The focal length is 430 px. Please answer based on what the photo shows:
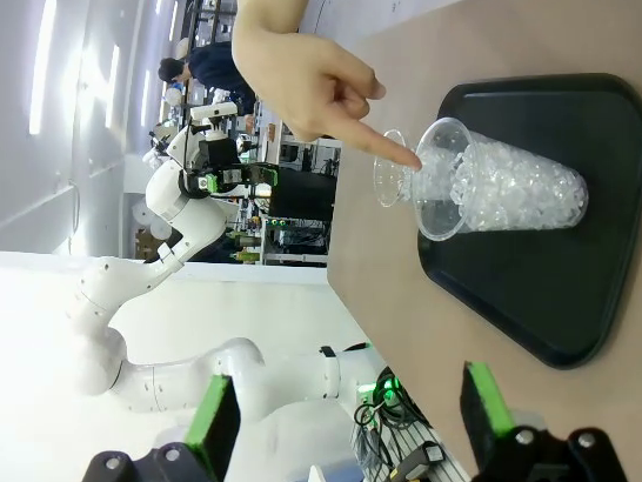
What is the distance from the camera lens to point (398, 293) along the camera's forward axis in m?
0.854

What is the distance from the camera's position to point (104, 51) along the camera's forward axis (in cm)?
367.1

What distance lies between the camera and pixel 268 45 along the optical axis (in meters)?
0.330

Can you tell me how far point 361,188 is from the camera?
3.564 ft

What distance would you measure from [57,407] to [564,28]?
1489 millimetres

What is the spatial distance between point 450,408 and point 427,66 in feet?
1.934

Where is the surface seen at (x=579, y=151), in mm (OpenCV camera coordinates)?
(255, -89, 364)

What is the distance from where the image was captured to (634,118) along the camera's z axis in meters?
0.288

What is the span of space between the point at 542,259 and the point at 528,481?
0.384m

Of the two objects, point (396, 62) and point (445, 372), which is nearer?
point (445, 372)

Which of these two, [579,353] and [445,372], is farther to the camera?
[445,372]

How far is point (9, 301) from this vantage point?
3.432 feet

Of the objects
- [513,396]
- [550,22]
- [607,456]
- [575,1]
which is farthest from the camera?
[513,396]

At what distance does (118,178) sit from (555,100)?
4.929 m

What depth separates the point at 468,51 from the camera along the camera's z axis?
57.3cm

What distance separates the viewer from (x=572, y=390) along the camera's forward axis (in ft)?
1.178

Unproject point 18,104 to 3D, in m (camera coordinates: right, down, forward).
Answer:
(-2.308, -1.067, 2.593)

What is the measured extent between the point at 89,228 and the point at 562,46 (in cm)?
452.3

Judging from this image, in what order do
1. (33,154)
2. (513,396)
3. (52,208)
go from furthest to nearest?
(52,208), (33,154), (513,396)

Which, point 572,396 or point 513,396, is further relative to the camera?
point 513,396

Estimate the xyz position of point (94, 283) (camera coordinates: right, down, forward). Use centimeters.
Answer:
(-40.4, 7.6, 69.2)

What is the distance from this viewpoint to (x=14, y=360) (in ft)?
3.444

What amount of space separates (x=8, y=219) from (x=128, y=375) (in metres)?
2.795
